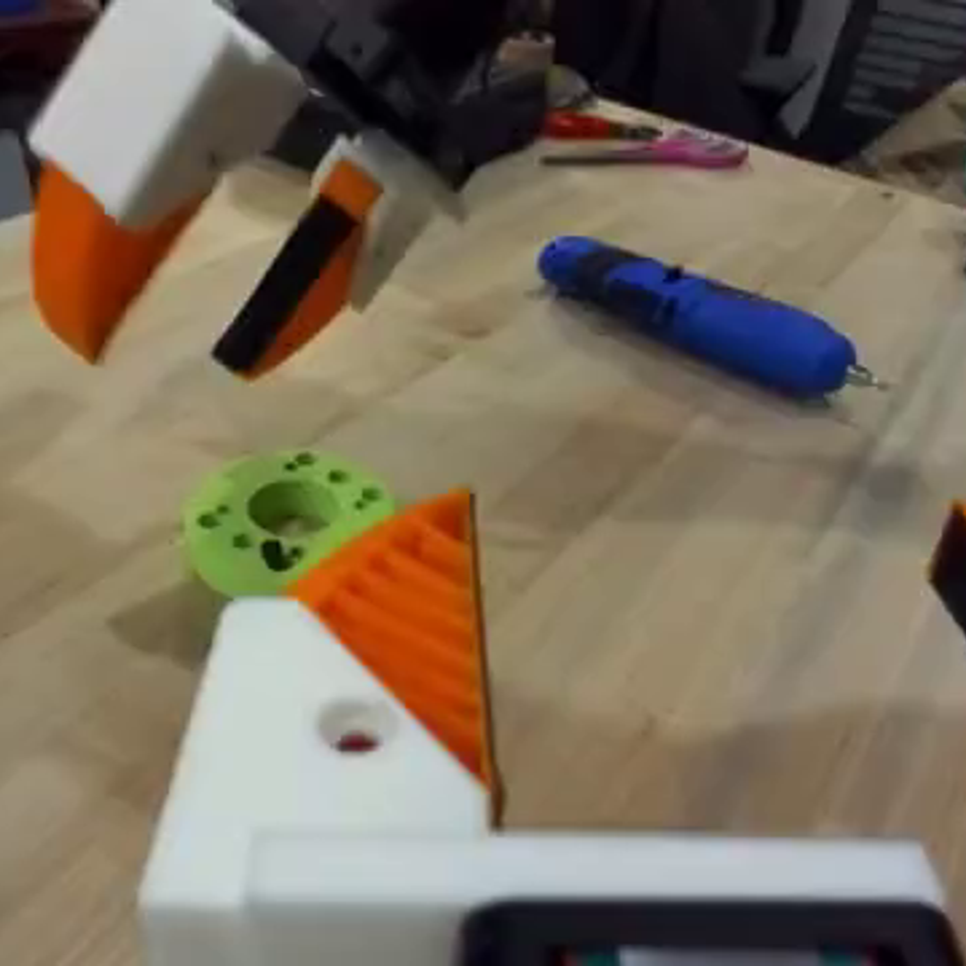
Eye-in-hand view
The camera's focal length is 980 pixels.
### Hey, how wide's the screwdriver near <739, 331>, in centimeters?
4.3 cm.

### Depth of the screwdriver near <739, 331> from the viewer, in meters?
0.563 m.

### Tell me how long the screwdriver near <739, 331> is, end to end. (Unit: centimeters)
22.7 cm.

